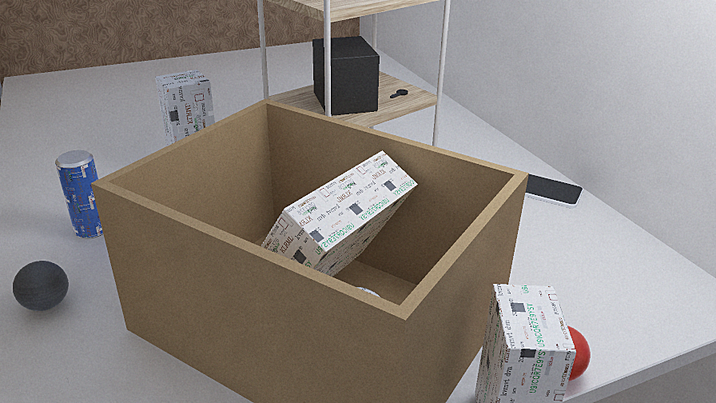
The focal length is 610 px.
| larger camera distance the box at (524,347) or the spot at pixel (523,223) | the spot at pixel (523,223) |
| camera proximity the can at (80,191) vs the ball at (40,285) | the ball |
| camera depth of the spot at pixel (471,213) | 30 in |
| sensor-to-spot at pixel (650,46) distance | 37 in |
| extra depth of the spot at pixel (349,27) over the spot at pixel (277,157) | 38 in |
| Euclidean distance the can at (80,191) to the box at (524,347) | 27 in |
